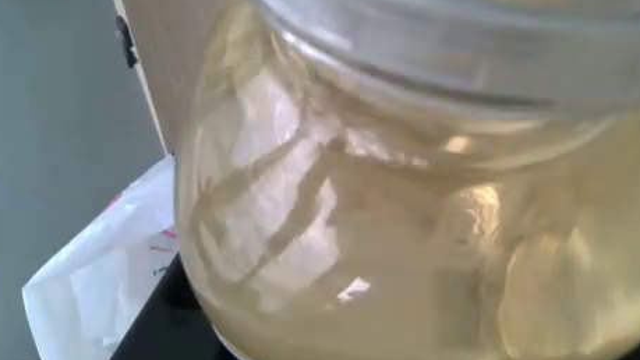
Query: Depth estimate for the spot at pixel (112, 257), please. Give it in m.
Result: 0.236 m.
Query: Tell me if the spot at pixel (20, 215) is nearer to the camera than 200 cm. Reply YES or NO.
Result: YES.
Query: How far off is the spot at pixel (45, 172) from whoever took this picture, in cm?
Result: 106.2 cm.
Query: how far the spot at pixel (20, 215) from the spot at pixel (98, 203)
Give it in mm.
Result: 155 mm.
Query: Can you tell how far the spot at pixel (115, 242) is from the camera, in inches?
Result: 9.3 in.
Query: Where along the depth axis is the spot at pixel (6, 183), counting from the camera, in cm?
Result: 103.3 cm.
